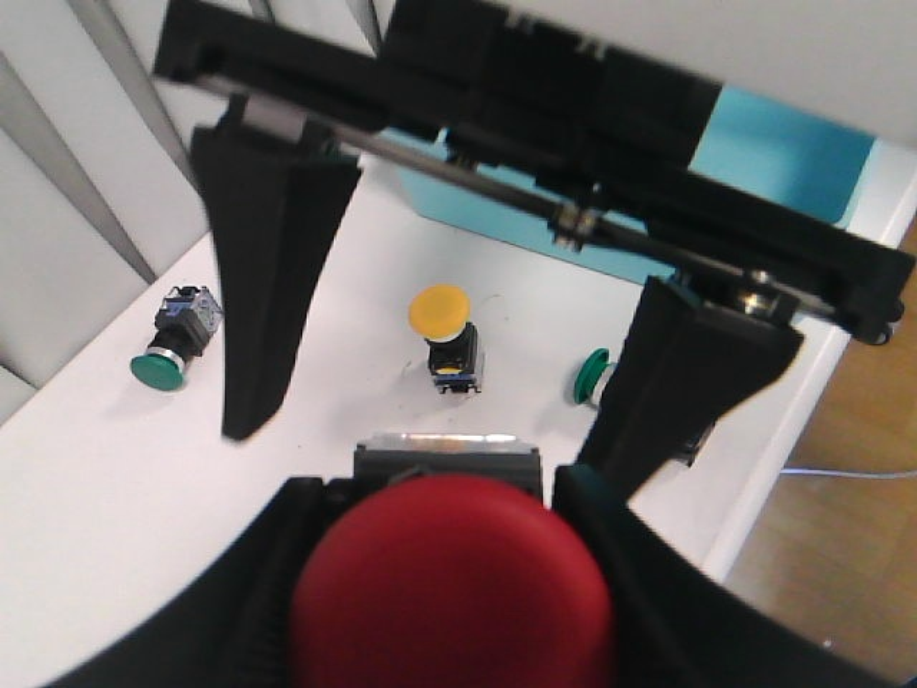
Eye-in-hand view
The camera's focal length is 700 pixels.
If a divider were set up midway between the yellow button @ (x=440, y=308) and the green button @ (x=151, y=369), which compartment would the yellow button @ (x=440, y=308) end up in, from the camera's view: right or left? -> right
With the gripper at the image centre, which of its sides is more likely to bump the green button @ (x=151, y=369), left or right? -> left
